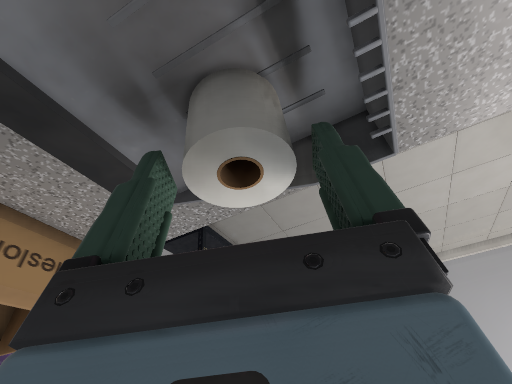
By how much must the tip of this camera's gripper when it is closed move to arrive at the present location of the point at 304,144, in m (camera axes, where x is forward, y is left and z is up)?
(0.041, -0.045, 0.016)

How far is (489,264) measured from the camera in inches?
97.58

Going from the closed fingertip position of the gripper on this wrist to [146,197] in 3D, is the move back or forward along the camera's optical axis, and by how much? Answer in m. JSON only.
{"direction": "back", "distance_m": 0.038}

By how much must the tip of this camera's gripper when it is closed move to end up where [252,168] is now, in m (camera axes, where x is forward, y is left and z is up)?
(0.001, -0.007, -0.006)

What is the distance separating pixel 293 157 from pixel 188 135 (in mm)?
54

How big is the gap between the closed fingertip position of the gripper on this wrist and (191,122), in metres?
0.03

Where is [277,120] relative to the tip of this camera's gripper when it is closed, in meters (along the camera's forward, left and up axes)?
(-0.018, -0.020, 0.017)

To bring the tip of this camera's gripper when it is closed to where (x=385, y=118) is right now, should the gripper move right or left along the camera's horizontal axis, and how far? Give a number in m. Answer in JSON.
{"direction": "right", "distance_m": 0.080}

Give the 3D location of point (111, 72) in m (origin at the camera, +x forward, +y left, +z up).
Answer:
(0.147, 0.081, 0.067)

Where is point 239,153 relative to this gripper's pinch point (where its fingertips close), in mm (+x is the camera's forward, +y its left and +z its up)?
(-23, -1, -1)

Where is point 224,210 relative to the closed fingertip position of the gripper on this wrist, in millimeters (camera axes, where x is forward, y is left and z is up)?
(112, 22, -38)

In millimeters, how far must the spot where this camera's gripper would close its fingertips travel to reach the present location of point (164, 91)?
62

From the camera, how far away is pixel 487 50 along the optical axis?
16.2cm

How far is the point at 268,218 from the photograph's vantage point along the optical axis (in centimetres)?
193.2

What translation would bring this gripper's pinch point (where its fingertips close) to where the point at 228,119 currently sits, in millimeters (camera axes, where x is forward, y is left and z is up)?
(-31, 3, 14)

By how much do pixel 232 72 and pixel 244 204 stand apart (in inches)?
3.00

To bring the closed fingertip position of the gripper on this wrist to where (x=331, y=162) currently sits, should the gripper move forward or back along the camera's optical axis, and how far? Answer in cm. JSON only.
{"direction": "back", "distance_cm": 4.2}

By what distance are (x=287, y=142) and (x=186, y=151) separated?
4.9cm

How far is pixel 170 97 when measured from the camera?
0.16 metres

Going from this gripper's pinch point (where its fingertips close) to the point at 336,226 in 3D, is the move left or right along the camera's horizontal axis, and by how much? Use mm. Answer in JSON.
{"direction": "right", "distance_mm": 43}
